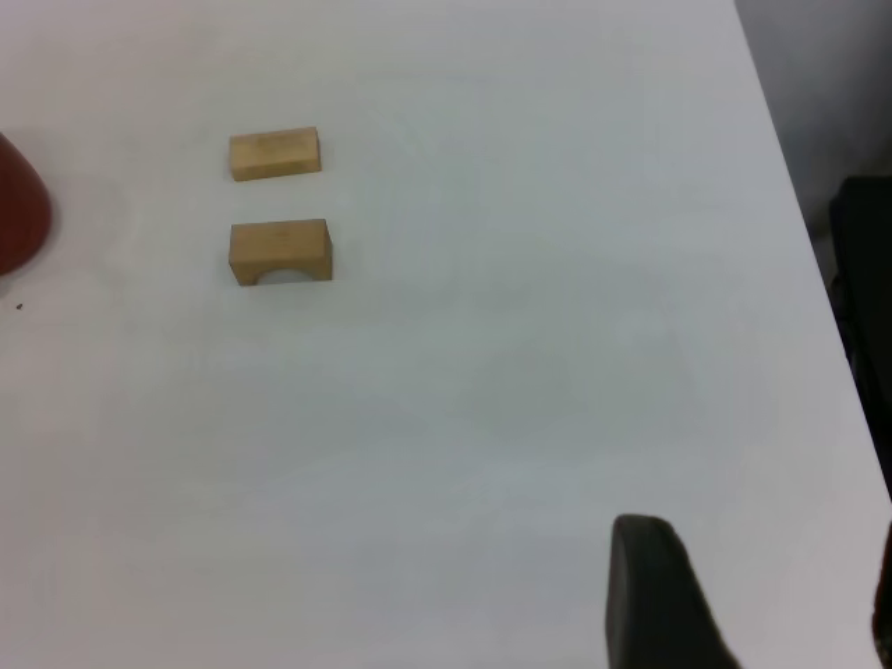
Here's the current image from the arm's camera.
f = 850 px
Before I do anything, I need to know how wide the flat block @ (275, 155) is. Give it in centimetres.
3.3 cm.
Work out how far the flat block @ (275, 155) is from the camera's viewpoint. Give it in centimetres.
59.1 cm.
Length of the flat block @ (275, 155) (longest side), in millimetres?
63 mm.
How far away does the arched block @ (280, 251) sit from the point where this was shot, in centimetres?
53.5 cm.
